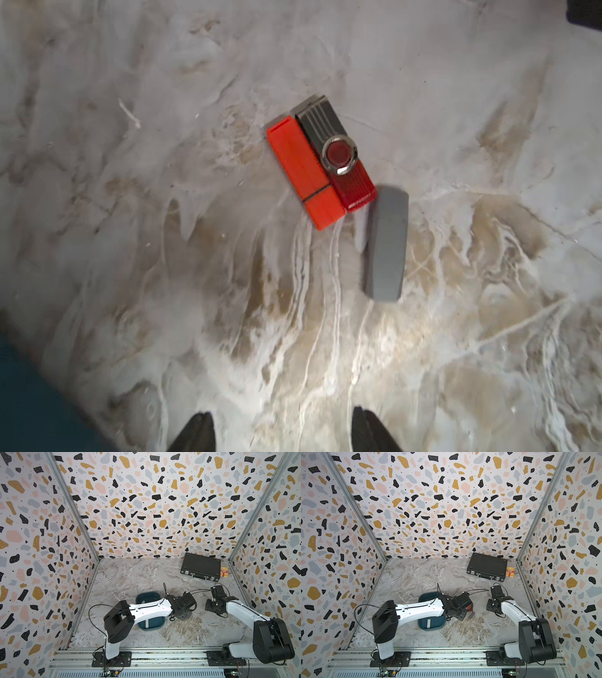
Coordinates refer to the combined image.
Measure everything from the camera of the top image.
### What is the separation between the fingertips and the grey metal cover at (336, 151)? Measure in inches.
4.5 in

